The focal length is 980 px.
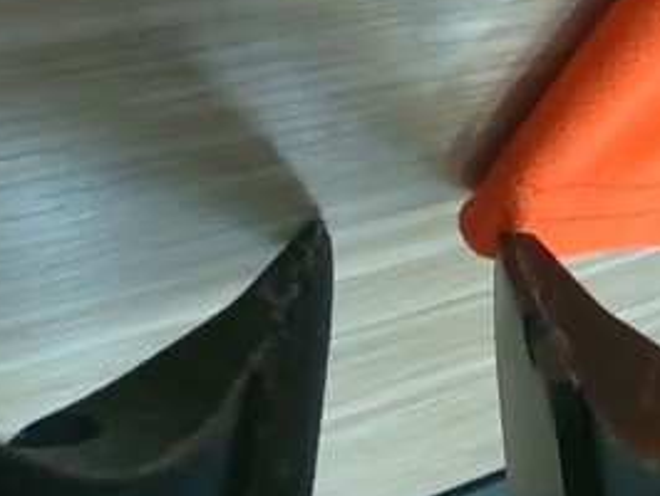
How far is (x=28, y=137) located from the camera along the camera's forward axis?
11.4cm

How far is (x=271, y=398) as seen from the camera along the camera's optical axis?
0.098 metres

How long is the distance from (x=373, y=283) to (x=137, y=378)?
8.1cm

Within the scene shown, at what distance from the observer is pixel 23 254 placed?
5.10 inches

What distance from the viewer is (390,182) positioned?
14.8 centimetres

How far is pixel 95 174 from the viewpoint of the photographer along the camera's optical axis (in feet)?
0.403

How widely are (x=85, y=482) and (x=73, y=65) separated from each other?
7.0cm

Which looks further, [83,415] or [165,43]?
[165,43]

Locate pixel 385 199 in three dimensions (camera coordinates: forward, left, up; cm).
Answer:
(15.1, -0.9, 0.8)

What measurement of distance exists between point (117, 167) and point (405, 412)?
114 mm

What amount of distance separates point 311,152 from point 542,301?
4.1 centimetres

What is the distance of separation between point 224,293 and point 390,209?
2.9 cm

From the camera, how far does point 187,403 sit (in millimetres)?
85

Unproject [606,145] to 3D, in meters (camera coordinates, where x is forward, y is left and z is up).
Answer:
(0.147, -0.043, 0.016)

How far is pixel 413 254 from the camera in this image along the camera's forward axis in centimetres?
16.7

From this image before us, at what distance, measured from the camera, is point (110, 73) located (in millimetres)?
111

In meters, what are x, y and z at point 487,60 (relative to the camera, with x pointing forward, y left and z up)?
(0.134, -0.022, 0.026)

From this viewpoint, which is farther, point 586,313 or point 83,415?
point 586,313

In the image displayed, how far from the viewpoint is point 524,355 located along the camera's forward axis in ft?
0.371

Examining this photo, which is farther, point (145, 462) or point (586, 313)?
point (586, 313)

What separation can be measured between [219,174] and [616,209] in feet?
0.235
